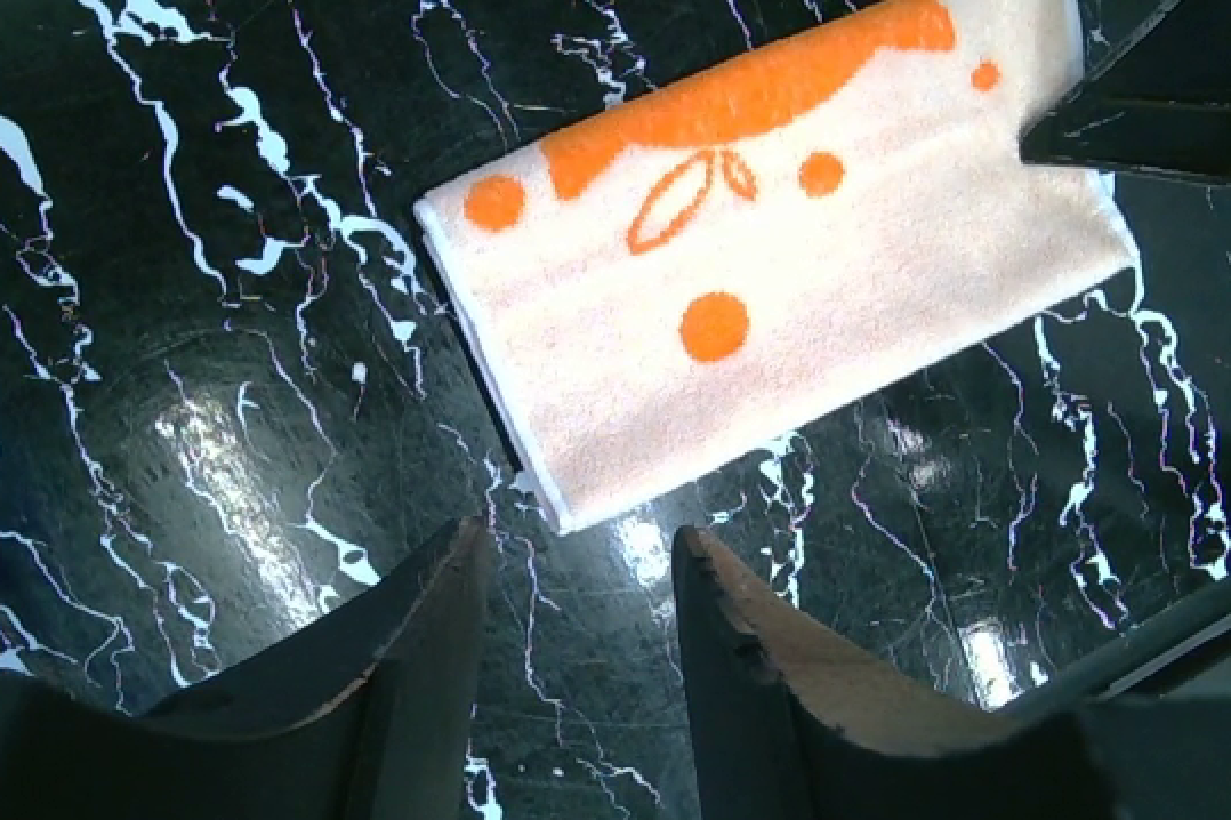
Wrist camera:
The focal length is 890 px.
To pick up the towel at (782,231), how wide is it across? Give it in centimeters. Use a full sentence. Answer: To fit around the towel at (782,231), the fingers should spread 12.6 cm.
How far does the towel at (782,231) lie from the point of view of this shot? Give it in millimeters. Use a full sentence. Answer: The distance between the lens and the towel at (782,231) is 314 mm.
